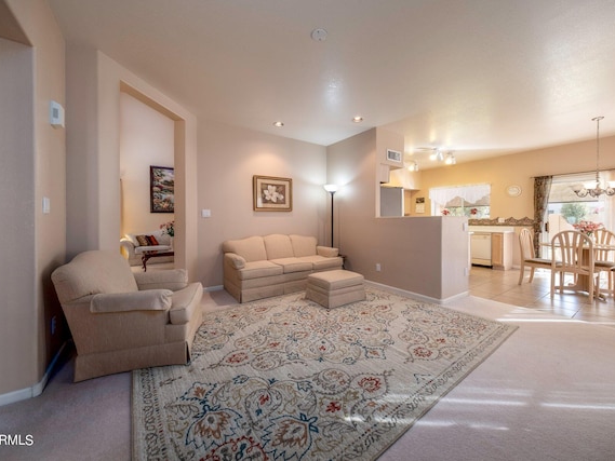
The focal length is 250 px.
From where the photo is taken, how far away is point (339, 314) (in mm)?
3048

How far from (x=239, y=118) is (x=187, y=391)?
3645mm

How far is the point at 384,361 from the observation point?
6.84ft

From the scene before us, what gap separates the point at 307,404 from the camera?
1571mm

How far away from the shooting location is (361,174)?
4562 millimetres

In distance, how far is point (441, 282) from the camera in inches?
136

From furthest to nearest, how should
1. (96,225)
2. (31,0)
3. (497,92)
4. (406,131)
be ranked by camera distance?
1. (406,131)
2. (497,92)
3. (96,225)
4. (31,0)

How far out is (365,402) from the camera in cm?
161

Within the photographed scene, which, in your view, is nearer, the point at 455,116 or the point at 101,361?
the point at 101,361

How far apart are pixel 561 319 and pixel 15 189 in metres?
5.30

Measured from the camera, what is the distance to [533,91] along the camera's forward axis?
310cm

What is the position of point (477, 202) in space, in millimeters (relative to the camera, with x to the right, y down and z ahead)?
(4575, -761, 6818)

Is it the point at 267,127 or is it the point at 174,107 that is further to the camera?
the point at 267,127

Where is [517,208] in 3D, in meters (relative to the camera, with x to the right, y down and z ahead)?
(4.98, -0.51, 6.02)

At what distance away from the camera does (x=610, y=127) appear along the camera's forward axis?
4.35 meters

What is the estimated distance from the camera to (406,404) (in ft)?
5.26

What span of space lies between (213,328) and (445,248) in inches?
124

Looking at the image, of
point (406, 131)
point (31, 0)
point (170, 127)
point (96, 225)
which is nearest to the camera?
point (31, 0)

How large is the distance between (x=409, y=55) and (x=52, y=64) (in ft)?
10.1

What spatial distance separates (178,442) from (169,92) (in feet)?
11.6

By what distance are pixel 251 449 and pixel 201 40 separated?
3.02m

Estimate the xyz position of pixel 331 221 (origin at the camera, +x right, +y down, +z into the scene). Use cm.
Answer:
(49, -18, 523)
